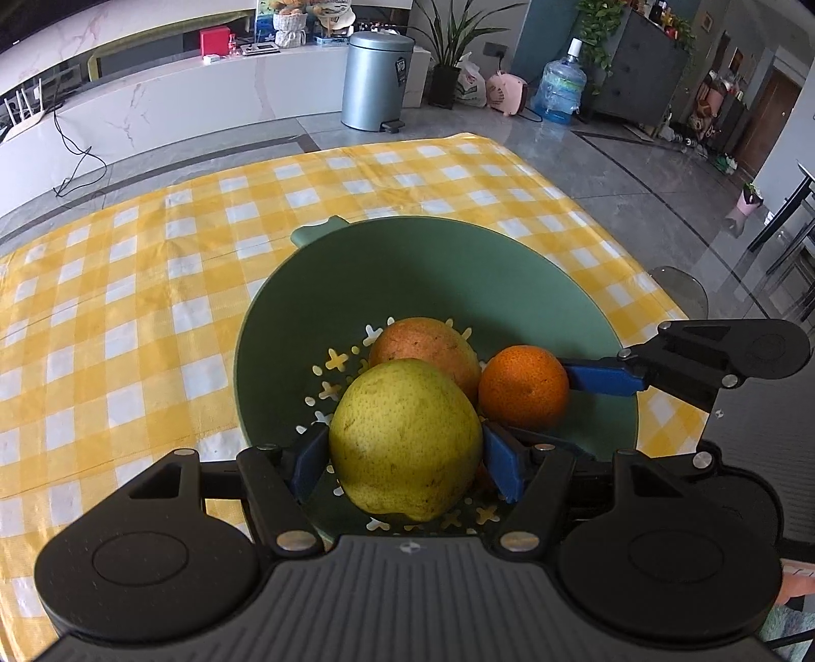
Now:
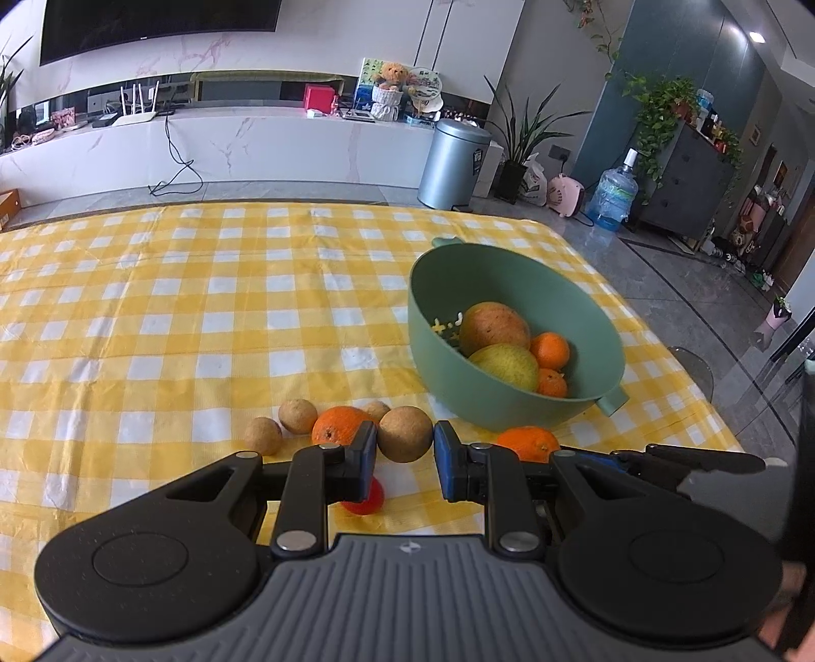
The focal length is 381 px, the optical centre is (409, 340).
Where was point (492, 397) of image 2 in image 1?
hidden
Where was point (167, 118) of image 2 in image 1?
[55, 114]
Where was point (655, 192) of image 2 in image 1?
[605, 81]
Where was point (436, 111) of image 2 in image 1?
[348, 26]
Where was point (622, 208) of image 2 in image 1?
[571, 100]
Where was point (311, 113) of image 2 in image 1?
[208, 60]
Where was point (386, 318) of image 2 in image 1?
hidden
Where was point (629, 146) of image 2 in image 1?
[571, 36]
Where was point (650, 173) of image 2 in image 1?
[598, 62]
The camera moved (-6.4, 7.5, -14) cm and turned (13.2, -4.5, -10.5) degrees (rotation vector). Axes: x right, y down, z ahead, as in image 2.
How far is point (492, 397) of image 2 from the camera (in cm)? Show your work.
Same point in image 1: hidden, so can't triangulate
Estimated depth ≈ 24.5 cm
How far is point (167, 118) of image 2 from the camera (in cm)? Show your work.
Same point in image 1: (55, 114)
Lens distortion: too large to triangulate
Estimated depth ≈ 115.9 cm
